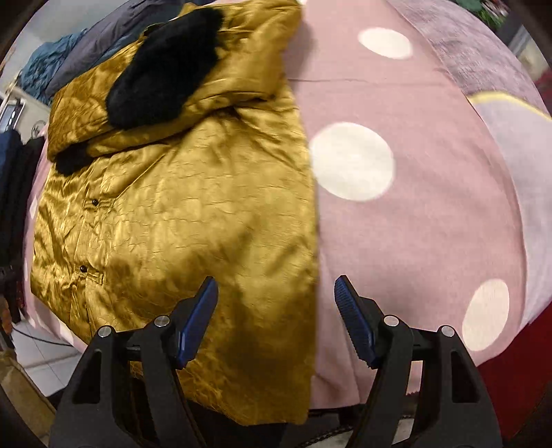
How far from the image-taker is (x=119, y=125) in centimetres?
16.6

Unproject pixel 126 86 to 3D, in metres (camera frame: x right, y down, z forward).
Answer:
(-0.148, -0.137, 0.140)

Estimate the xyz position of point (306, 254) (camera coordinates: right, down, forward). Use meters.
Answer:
(0.022, 0.022, 0.145)

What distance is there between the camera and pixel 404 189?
5.51 inches

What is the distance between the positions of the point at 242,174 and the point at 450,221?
0.557 ft

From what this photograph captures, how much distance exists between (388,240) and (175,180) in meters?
0.181

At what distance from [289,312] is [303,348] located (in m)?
0.032

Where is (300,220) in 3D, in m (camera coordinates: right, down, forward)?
(0.018, -0.002, 0.150)

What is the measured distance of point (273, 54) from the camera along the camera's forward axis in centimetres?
14.7

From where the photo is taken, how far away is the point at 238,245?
6.01 inches

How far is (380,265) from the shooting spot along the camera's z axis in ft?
0.450

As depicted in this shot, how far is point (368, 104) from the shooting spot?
159 mm

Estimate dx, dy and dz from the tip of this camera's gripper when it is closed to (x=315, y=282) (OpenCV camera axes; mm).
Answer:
(28, 6, 15)

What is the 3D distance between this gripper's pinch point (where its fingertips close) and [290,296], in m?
0.023

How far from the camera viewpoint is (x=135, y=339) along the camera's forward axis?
2.44 inches

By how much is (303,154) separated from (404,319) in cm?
14.9

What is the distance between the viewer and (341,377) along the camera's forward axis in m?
0.127

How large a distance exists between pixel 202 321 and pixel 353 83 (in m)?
0.227

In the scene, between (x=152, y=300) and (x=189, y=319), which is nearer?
(x=189, y=319)

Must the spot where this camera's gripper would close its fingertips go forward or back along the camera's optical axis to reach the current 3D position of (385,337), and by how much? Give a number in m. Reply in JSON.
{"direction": "back", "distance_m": 0.066}

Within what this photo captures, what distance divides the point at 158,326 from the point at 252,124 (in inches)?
6.30

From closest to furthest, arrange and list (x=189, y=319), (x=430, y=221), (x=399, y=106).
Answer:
(x=189, y=319) < (x=430, y=221) < (x=399, y=106)

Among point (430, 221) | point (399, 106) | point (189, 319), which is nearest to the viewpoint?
point (189, 319)

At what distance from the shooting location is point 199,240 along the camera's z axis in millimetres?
159

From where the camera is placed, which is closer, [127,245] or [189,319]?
[189,319]

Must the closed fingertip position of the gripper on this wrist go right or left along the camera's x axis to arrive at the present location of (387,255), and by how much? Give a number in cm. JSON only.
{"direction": "right", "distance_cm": 8.1}

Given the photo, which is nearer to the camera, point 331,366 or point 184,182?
point 331,366
